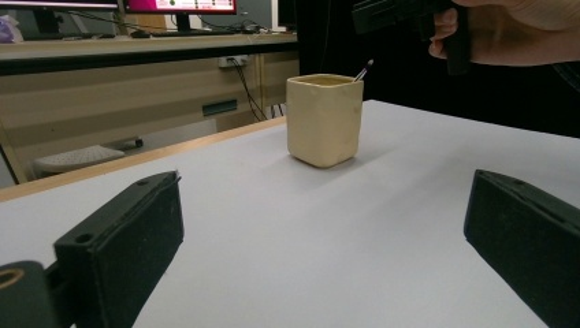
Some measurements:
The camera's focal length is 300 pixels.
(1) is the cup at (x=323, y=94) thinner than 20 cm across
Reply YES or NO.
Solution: YES
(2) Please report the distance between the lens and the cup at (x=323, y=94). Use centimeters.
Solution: 35.4 cm
